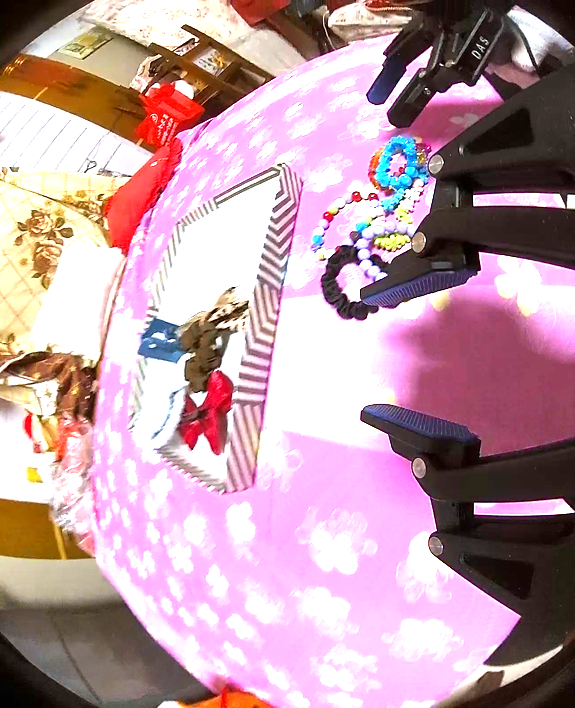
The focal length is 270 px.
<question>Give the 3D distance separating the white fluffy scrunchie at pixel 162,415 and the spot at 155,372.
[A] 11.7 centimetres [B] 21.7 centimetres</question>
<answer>[A]</answer>
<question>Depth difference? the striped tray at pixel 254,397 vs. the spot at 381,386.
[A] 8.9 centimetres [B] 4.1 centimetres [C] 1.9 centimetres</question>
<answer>[B]</answer>
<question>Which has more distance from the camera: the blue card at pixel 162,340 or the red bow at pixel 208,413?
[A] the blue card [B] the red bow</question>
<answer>[A]</answer>
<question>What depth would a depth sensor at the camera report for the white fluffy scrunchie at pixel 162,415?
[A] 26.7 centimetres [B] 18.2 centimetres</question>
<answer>[A]</answer>
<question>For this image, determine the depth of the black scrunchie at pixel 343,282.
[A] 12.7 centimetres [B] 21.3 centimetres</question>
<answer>[B]</answer>
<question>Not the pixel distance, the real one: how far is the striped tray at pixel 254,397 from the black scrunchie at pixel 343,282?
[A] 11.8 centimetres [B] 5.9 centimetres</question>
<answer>[A]</answer>
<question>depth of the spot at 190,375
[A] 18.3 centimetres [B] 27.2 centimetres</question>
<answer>[B]</answer>
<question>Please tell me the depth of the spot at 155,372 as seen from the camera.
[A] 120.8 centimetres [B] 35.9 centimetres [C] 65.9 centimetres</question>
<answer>[B]</answer>
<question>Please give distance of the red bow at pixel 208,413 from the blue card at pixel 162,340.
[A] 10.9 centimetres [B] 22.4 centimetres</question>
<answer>[A]</answer>
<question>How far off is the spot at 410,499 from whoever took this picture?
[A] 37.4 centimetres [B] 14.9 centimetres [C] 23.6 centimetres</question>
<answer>[B]</answer>
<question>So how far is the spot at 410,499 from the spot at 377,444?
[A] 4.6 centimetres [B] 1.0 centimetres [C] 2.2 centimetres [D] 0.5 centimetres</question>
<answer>[A]</answer>
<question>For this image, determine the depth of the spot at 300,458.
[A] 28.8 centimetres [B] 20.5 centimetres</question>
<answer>[B]</answer>
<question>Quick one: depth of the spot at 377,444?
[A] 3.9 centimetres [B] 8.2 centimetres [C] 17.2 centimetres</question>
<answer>[C]</answer>
